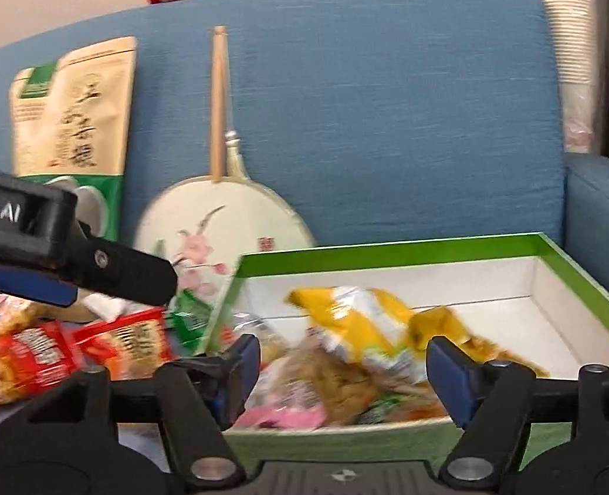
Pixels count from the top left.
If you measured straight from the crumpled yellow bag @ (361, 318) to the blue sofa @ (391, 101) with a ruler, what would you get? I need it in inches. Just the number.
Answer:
9.6
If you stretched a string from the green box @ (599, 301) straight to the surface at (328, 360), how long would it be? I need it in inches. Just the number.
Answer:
7.8
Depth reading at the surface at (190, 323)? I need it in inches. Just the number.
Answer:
13.8
